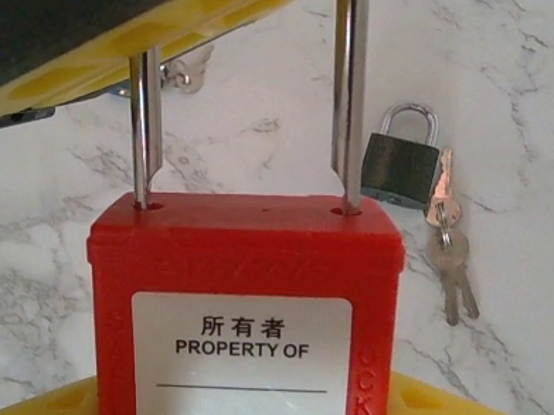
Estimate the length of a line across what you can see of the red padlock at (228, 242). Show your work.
Real size ≈ 3.7 cm
Edges: (90, 250), (398, 234)
Apparent size = √((398 - 90)² + (250 - 234)²) = 308 px
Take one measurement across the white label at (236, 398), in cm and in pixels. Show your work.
Real size ≈ 2.6 cm
Edges: (136, 395), (345, 402)
Apparent size = √((345 - 136)² + (402 - 395)²) = 209 px
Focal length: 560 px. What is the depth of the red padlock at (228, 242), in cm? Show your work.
Distance = focal length × real size / apparent size = 560 × 3.7 / 308 = 6.7 cm
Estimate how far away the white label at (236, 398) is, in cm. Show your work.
Distance = focal length × real size / apparent size = 560 × 2.6 / 209 = 7.0 cm
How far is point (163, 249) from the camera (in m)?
0.07
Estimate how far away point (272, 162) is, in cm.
27.1
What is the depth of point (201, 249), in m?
0.07
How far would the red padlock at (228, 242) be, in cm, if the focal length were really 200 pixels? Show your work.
Distance = focal length × real size / apparent size = 200 × 3.7 / 308 = 2.4 cm
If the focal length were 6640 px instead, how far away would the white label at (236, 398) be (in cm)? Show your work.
Distance = focal length × real size / apparent size = 6640 × 2.6 / 209 = 82.6 cm
